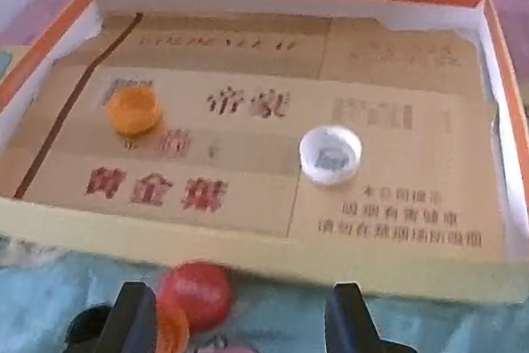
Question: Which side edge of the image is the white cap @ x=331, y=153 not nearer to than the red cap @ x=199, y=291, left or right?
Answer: left

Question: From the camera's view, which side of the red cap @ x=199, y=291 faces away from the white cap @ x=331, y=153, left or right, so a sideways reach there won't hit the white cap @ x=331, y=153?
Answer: left

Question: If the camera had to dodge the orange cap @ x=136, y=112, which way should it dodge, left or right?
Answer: right

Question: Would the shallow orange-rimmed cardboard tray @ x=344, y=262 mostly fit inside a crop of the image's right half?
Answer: yes

